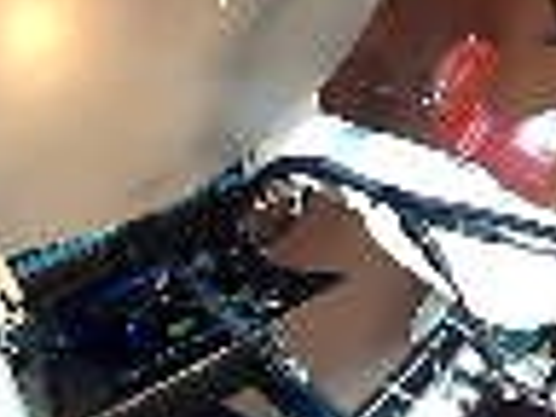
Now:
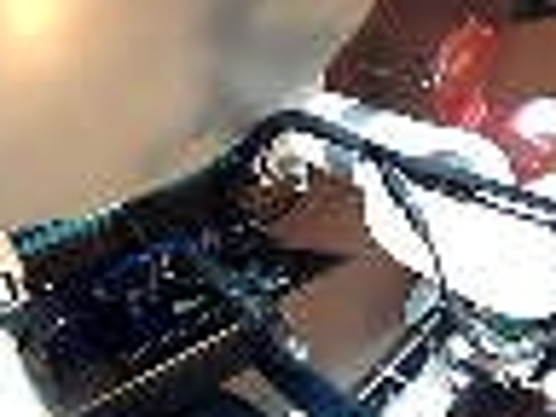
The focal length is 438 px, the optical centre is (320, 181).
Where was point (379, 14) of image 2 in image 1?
[378, 22]
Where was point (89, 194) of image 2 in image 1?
[86, 217]
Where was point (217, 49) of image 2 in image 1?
[214, 77]
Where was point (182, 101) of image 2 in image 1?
[179, 127]
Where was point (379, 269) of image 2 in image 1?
[381, 287]
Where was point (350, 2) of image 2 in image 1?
[347, 24]
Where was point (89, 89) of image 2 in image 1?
[87, 112]
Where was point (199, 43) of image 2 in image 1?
[196, 66]
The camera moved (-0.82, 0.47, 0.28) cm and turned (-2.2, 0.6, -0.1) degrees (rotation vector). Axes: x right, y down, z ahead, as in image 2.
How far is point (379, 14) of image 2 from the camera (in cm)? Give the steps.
Match in image 1: (378, 22)
Lens distortion: too large to triangulate
Depth by eye ≈ 169.9 cm
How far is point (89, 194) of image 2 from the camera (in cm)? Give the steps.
Match in image 1: (86, 217)
Lens distortion: too large to triangulate
Depth by eye ≈ 36.9 cm
